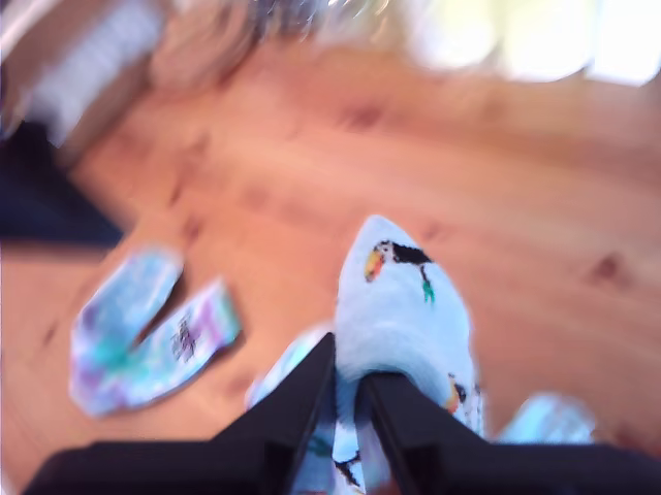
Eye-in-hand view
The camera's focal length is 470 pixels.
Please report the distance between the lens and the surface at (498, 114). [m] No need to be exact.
~0.48 m
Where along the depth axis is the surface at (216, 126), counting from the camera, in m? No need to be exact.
~0.66 m
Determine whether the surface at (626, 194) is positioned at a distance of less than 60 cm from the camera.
Yes
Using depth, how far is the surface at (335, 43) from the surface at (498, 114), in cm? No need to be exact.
~29 cm
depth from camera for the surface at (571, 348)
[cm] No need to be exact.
~34 cm
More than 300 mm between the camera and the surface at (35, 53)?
Yes
